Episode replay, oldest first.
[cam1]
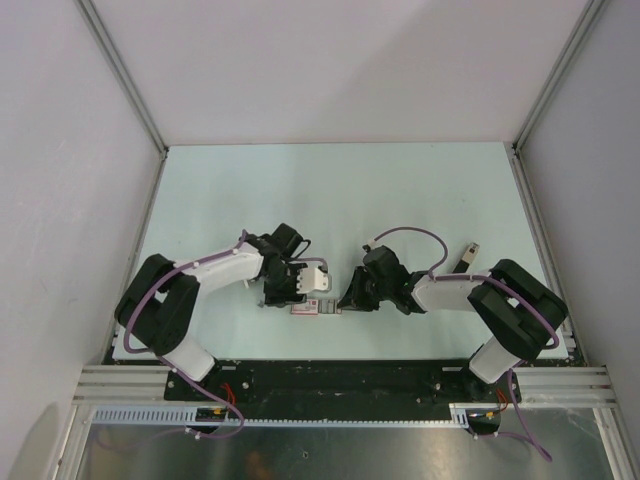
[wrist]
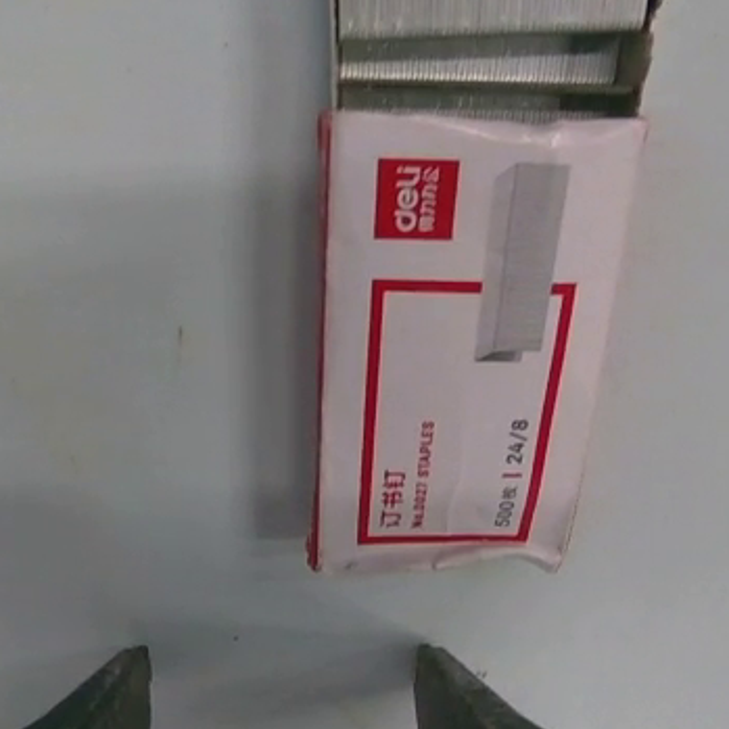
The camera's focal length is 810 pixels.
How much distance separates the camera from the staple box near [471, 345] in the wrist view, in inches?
3.8 inches.

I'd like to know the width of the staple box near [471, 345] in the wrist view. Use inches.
1.4 inches.

